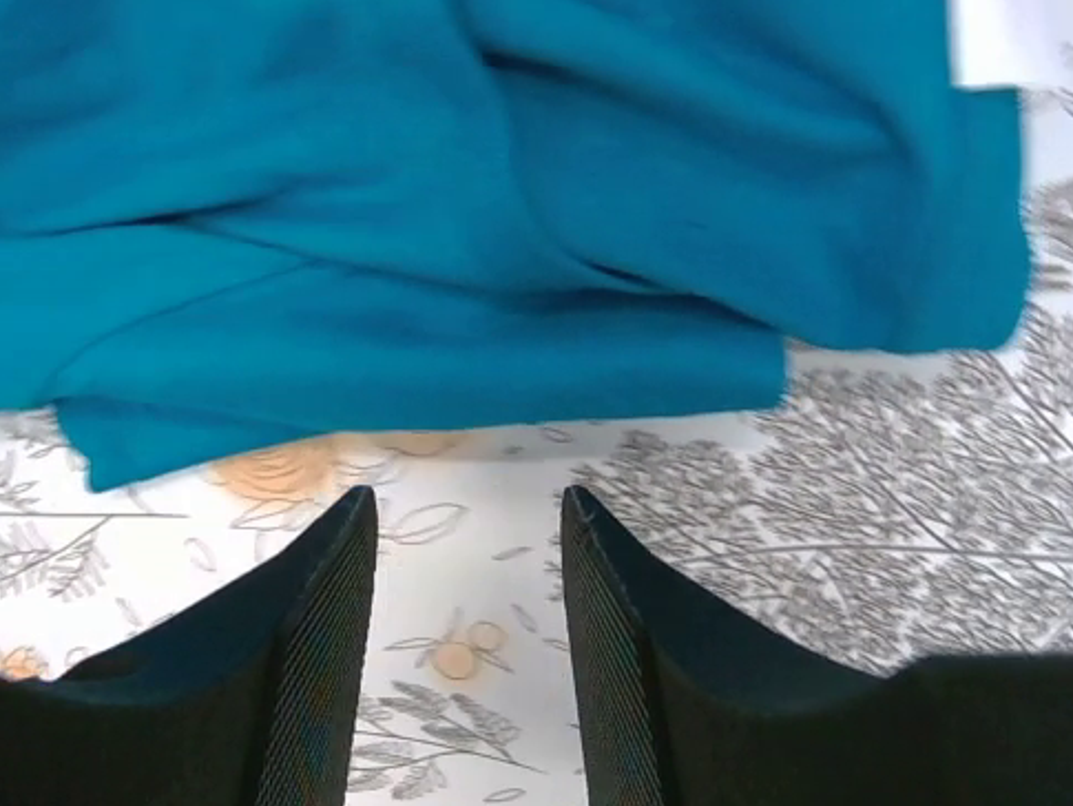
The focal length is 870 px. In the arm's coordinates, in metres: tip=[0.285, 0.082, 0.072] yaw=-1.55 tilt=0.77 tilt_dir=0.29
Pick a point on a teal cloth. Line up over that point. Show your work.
Teal cloth: pixel (215, 153)
Spot straight below the gripper: (532, 442)
Gap right in the image ≈ -0.069 m
Gap up in the image ≈ 0.066 m
Image right, in the arm's axes = (cos(yaw), sin(yaw)) = (cos(-1.55), sin(-1.55)) = (0.021, -1.000)
Image up, in the arm's axes = (-sin(yaw), cos(yaw)) = (1.000, 0.021)
Move = gap right × image right + gap up × image up = -0.069 × (0.021, -1.000) + 0.066 × (1.000, 0.021) = (0.065, 0.070) m
Target = tip + move = (0.285, 0.082) + (0.065, 0.070) = (0.350, 0.152) m
Length of the move = √(0.065² + 0.070²) = 0.096 m
Lined up before moving (within 0.02 m)? 0.096 ≥ 0.02, so no
